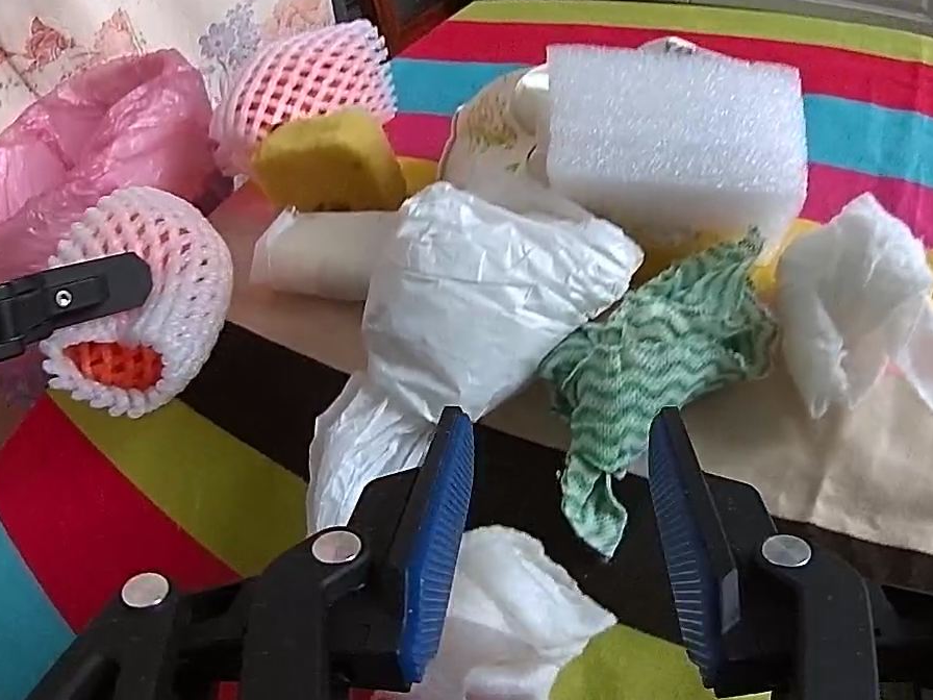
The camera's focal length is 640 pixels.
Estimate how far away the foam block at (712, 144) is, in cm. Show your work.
Physical size ≈ 8.2 cm
Edge pixels: (548, 141), (805, 146)
Apparent size = √((805 − 548)² + (146 − 141)²) = 257 px
Distance = focal length × physical size / apparent size = 640 × 8.2 / 257 = 20.4 cm
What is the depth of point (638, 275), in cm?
21.8
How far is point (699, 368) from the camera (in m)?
0.182
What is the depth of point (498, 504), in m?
0.187
